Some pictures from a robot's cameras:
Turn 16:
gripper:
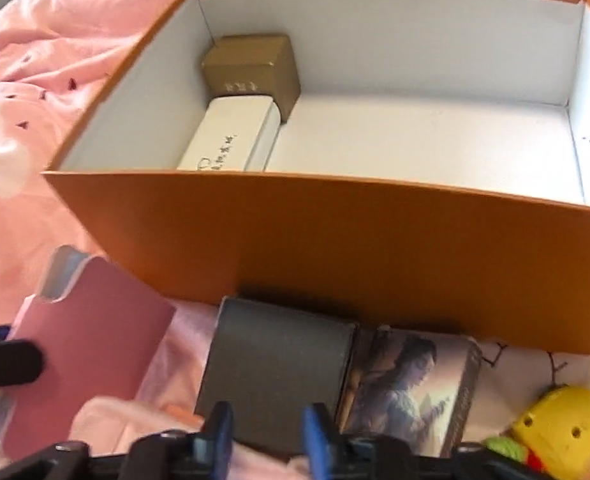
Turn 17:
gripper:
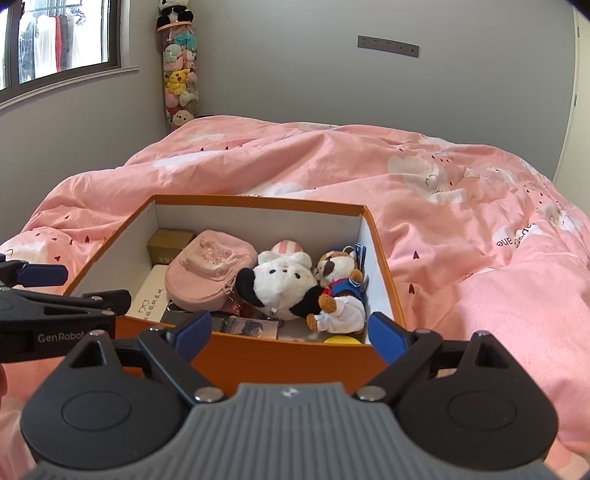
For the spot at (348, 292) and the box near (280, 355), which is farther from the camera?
The spot at (348, 292) is deeper.

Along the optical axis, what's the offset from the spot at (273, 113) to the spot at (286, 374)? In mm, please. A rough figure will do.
Just about -1656 mm.

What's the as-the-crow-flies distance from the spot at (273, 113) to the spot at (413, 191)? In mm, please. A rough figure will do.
Close to 1665 mm.

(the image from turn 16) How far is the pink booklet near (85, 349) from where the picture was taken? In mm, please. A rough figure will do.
Its depth is about 196 mm.

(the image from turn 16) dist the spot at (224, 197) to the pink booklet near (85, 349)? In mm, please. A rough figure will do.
Best guess: 92 mm.

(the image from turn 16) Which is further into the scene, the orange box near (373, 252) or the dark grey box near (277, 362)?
The farther one is the dark grey box.

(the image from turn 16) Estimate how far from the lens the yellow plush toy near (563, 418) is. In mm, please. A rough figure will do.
The depth is 213 mm.

